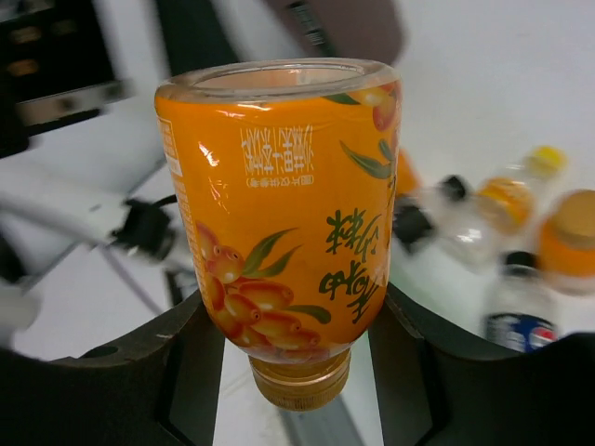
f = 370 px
<question>Out of the black cap at pixel 453,186 and the yellow-orange cap at pixel 300,387, which is closer in?</question>
<answer>the yellow-orange cap</answer>
